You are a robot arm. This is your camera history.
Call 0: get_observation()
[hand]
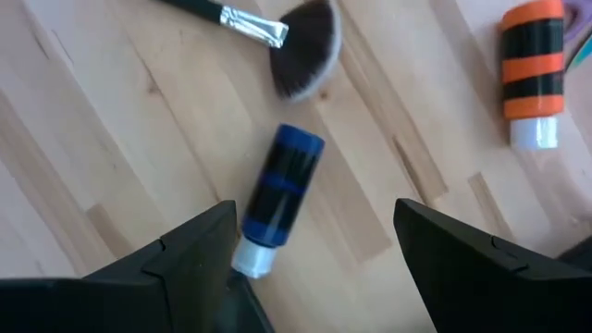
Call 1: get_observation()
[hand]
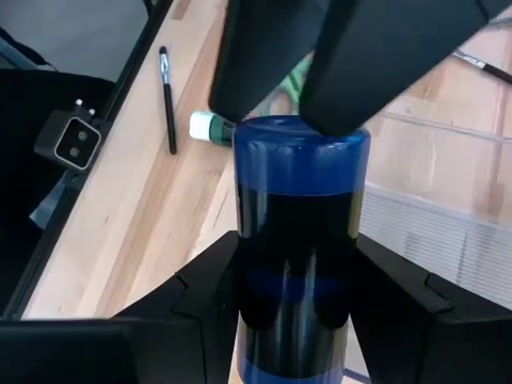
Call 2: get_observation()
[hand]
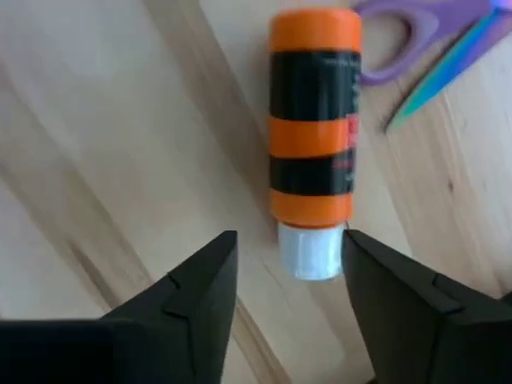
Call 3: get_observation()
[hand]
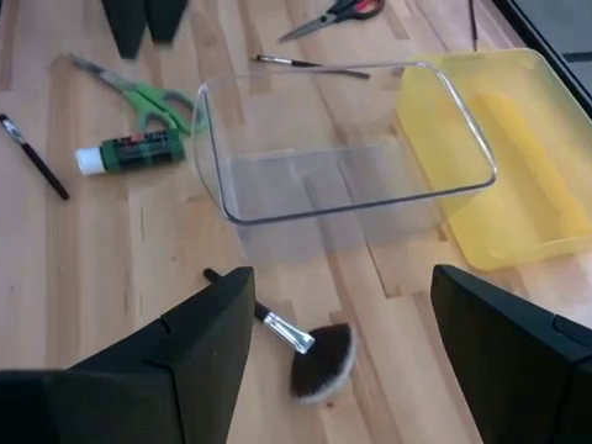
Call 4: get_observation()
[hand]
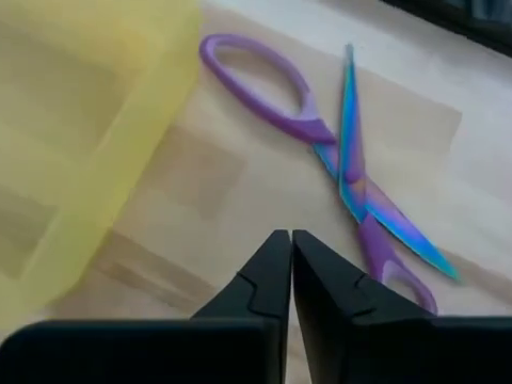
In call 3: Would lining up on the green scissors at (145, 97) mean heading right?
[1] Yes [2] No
2
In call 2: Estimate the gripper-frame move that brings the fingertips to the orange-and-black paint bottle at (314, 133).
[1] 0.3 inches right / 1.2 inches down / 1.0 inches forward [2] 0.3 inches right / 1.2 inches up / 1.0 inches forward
2
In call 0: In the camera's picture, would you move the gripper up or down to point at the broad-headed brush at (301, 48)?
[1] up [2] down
1
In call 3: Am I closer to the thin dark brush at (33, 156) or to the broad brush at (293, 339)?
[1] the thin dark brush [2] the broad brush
2
